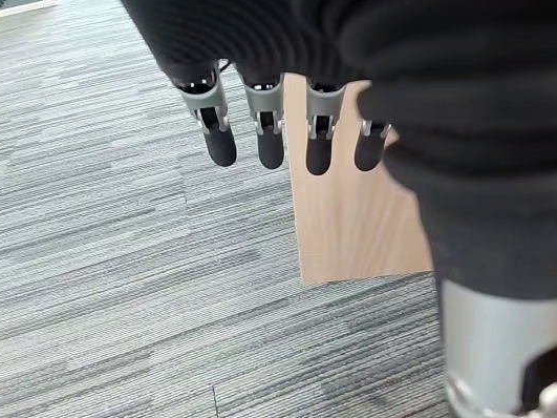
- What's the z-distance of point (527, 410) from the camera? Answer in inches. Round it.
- 3 inches
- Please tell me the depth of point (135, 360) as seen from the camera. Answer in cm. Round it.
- 43 centimeters
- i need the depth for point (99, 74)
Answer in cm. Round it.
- 107 centimeters
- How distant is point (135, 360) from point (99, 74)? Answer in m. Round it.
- 0.97 meters
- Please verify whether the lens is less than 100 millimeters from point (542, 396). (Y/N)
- Y
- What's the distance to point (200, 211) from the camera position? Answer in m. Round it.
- 0.62 meters
